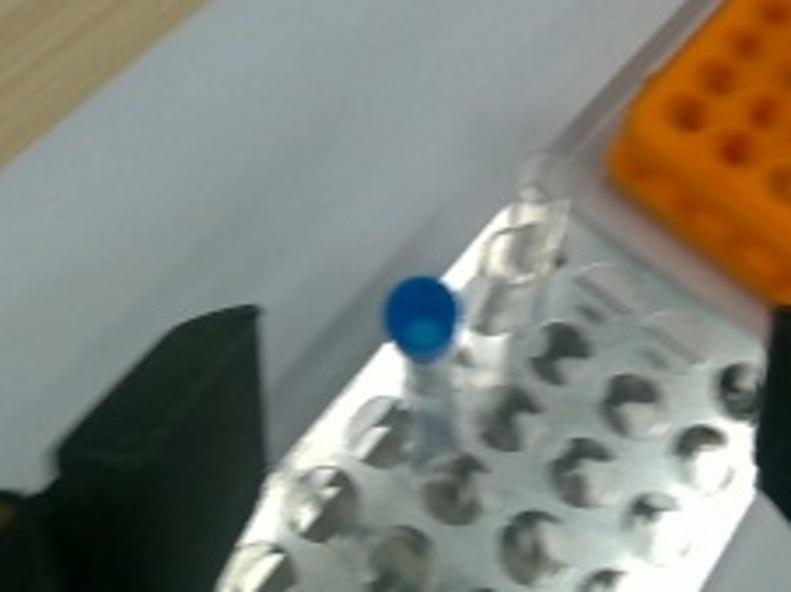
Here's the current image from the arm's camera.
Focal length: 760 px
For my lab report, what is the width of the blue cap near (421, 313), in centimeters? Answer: about 1.6 cm
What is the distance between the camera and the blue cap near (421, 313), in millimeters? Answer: about 156 mm
